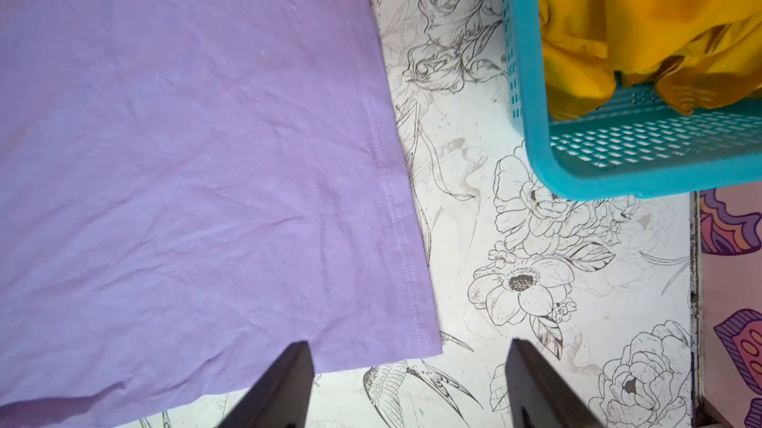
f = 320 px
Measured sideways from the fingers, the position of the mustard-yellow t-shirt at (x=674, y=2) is 14 cm right.
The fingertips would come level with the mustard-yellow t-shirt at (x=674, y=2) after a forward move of 13 cm.
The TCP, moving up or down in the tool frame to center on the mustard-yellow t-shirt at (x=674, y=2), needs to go 9 cm up.
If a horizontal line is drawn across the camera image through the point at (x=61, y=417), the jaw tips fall above it.
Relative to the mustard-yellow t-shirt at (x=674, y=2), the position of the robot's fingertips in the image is lower.
